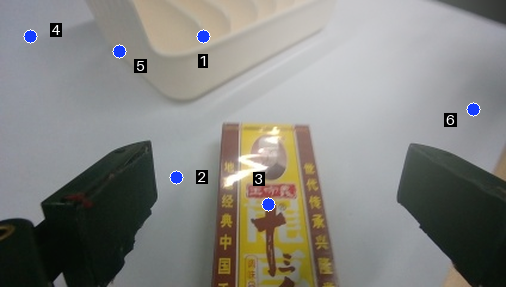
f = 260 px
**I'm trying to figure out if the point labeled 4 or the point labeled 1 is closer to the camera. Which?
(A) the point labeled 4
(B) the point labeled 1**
(B)

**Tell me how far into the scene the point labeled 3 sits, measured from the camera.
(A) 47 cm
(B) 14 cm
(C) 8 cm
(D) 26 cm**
(B)

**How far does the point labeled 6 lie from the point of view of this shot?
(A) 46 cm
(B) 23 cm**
(B)

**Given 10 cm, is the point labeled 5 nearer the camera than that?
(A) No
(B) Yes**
(A)

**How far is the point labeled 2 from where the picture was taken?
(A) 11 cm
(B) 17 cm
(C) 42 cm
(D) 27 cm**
(B)

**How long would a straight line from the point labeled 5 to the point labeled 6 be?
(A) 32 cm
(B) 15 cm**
(A)

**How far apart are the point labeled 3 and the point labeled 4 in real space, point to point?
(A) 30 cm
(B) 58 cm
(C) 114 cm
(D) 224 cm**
(A)

